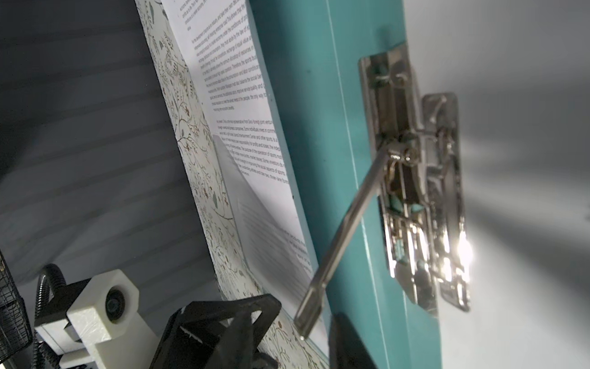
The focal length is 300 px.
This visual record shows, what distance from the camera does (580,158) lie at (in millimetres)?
67

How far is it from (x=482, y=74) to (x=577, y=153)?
2.6cm

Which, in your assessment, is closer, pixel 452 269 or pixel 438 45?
pixel 438 45

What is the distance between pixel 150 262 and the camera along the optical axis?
62.6 centimetres

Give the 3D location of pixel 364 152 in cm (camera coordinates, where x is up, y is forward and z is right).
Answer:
(1.3, 12.7, 2.9)

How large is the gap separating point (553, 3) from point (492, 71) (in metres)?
0.017

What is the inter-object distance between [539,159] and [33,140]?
0.634 metres

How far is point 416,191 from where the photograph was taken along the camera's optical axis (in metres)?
0.106

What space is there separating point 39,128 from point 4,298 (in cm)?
26.0

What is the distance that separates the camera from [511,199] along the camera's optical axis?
8.2cm

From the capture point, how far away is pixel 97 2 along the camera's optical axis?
480mm

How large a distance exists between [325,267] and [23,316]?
557 millimetres

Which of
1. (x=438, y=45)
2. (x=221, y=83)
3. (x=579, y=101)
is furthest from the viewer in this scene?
(x=221, y=83)

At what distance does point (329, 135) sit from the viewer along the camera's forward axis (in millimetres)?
143

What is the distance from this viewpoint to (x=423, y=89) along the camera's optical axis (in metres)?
0.092

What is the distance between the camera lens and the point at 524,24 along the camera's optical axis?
0.065 m

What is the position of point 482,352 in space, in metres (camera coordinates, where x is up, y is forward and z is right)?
(-0.053, 0.110, 0.064)

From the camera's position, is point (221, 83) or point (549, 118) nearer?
point (549, 118)

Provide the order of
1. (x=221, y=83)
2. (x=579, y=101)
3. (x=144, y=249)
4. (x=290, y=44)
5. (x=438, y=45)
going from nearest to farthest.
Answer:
(x=579, y=101) < (x=438, y=45) < (x=290, y=44) < (x=221, y=83) < (x=144, y=249)

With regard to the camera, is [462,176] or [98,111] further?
[98,111]

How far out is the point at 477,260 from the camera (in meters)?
0.098

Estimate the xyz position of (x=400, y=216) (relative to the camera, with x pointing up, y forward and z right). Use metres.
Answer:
(-0.010, 0.114, 0.039)

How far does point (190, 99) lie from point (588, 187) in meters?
0.369
